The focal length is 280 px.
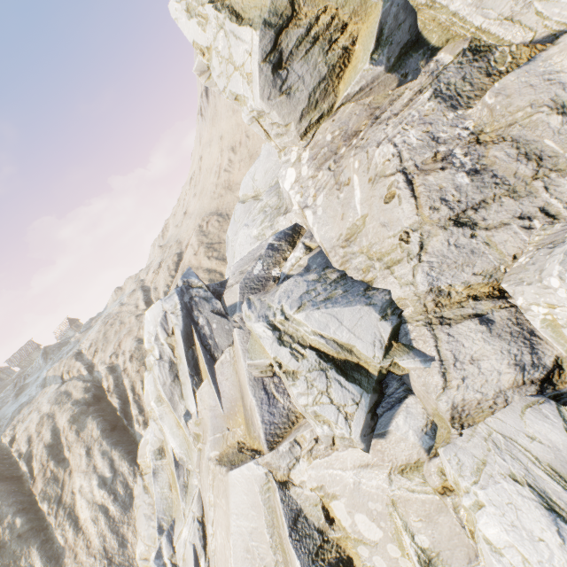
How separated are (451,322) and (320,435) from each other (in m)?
5.30

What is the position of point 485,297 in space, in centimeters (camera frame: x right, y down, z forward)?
(541, 37, 761)

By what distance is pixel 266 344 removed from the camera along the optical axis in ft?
32.7

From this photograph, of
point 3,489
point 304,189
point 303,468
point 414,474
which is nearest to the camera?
point 414,474

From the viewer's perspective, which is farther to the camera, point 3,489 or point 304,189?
point 3,489

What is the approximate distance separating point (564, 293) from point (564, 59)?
5.94 meters

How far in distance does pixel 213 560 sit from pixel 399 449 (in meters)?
9.18

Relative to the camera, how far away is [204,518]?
1268cm

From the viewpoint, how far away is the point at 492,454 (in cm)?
681

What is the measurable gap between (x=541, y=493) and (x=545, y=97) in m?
9.34

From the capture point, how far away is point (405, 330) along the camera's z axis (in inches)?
332

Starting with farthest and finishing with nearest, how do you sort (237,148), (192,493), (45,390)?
1. (237,148)
2. (45,390)
3. (192,493)

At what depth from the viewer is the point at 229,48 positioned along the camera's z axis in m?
11.3

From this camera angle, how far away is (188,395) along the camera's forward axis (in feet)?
45.2

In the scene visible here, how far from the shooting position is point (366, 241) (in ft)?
31.9

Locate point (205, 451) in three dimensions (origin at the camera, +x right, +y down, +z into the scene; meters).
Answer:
(-3.47, 7.43, 12.55)

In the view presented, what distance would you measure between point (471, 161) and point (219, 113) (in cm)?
4870

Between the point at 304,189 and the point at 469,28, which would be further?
the point at 304,189

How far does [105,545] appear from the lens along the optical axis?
1562cm

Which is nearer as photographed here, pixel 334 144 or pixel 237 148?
pixel 334 144

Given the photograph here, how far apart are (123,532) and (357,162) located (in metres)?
22.3

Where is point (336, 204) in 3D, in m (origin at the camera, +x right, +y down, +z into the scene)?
(2.02, -3.04, 10.88)

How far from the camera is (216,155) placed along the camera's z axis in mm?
43344
